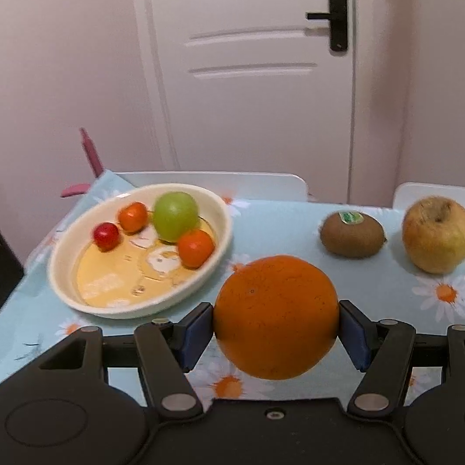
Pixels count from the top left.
**The kiwi located at column 349, row 234: how long, in inches?**
2.5

**depth from camera for the big russet apple located at column 436, row 228
Measure in inches.**
10.3

**Depth reading at the kiwi located at column 349, row 234, in inches?**
11.8

**Before I do anything, I need to know how wide the large orange located at column 276, row 311 is. Measure in inches.**
2.1

**Could you work out the distance between the kiwi located at column 349, row 234 and the green apple located at column 176, row 212, in inches?**
6.7

